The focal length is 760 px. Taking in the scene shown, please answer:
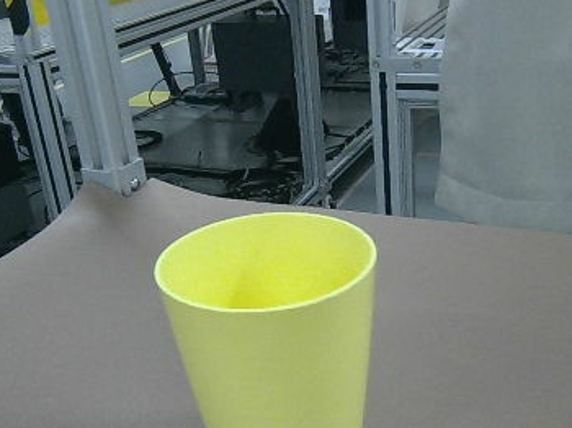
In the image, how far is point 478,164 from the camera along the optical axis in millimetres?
1051

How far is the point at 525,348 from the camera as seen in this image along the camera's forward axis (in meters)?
0.355

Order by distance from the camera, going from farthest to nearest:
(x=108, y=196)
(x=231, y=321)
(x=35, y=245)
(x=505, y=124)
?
(x=505, y=124) > (x=108, y=196) > (x=35, y=245) > (x=231, y=321)

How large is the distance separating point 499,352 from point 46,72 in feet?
3.901

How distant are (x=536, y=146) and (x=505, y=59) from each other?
125 millimetres

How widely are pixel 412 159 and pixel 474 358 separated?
802mm

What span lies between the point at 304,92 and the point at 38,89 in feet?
3.920

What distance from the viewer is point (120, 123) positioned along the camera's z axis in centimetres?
54.2

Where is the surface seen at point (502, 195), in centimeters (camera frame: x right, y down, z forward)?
(30.4, -2.6, 105.6)

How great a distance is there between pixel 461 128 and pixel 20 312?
29.13 inches

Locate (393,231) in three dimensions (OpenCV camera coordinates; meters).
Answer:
(0.070, 0.011, 0.490)

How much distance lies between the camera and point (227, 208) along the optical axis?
539mm

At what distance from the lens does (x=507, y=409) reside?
316 millimetres

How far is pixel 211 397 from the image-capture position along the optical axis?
0.263 m

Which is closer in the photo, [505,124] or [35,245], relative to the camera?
[35,245]

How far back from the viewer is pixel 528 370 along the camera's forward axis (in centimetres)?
34.0

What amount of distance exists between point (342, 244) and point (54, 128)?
120.3cm

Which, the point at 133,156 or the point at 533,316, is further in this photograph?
the point at 133,156

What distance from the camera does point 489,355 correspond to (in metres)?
0.354

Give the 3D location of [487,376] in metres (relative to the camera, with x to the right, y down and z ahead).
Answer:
(0.091, 0.074, 0.338)

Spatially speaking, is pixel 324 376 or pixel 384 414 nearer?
pixel 324 376

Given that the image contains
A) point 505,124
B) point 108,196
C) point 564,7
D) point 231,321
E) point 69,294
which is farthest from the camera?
point 505,124

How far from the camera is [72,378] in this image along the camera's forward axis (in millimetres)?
371
